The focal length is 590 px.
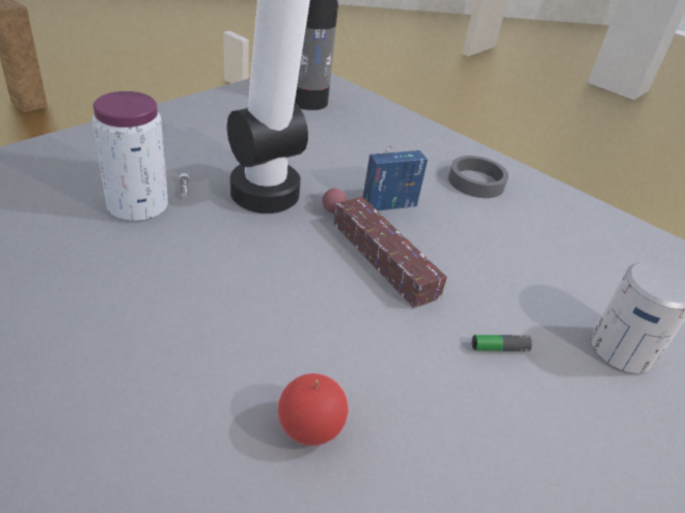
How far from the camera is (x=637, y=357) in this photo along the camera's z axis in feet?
2.129

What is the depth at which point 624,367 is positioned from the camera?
2.174 ft

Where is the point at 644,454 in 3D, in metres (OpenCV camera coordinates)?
(0.299, 0.197, 0.586)

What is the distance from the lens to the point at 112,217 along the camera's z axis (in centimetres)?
78.5

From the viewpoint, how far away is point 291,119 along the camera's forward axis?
30.75 inches

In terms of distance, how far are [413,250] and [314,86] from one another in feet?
1.550

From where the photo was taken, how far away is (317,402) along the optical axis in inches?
20.41

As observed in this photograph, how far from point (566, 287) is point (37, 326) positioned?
2.090ft

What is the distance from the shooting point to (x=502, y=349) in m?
0.665

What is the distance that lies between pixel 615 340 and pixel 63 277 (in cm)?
63.2

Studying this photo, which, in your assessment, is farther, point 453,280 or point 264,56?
point 453,280

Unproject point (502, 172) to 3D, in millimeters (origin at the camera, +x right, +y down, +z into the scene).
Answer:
(260, -136, 954)

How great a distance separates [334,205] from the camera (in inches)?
32.63

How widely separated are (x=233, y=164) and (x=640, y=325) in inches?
24.12

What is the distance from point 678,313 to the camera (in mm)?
606

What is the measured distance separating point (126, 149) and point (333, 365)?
14.18 inches

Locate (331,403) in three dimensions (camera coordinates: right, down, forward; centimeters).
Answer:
(-1.0, 13.1, 52.3)

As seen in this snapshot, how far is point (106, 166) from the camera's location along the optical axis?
73.1 cm

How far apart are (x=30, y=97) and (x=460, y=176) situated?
2.100 m
